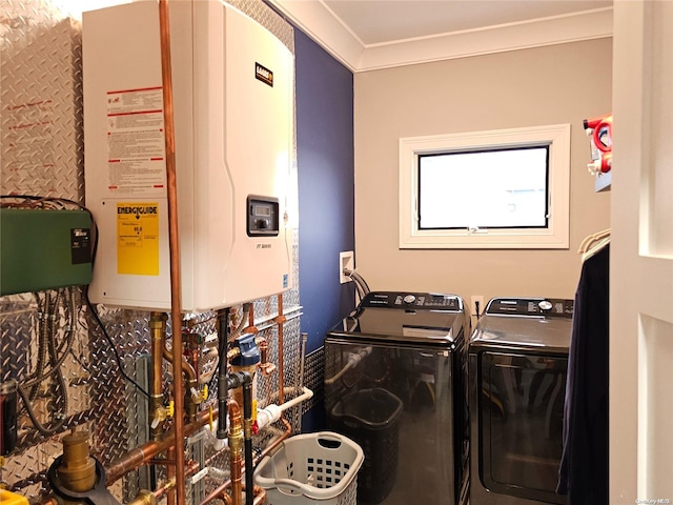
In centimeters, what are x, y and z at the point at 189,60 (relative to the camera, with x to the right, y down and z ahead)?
(-30, -40, 98)

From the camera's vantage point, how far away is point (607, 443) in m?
1.19

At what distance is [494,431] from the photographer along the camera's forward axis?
6.07 ft

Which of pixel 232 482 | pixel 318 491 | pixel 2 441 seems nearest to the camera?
pixel 2 441

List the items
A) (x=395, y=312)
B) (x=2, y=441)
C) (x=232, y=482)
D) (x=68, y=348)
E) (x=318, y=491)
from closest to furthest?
(x=2, y=441)
(x=68, y=348)
(x=232, y=482)
(x=318, y=491)
(x=395, y=312)

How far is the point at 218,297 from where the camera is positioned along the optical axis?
3.34 ft

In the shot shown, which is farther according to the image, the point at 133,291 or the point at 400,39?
the point at 400,39

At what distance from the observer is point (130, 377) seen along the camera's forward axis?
1.21 meters

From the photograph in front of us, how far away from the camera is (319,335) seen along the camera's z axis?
2.31m

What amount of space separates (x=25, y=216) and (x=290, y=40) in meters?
1.41

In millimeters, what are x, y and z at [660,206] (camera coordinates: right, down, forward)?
(479, -68, 700)

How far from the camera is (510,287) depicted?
254cm

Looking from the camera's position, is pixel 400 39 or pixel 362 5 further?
pixel 400 39

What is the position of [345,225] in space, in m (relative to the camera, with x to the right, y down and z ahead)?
(0.05, -0.15, 2.69)

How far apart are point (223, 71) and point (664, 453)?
1047mm

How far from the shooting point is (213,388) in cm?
147

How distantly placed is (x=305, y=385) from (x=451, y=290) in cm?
100

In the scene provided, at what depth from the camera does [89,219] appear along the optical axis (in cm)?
103

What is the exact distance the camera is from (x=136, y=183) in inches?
40.3

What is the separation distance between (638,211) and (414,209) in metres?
2.00

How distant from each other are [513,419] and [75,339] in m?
1.54

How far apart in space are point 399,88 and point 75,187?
203cm

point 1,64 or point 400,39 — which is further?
point 400,39
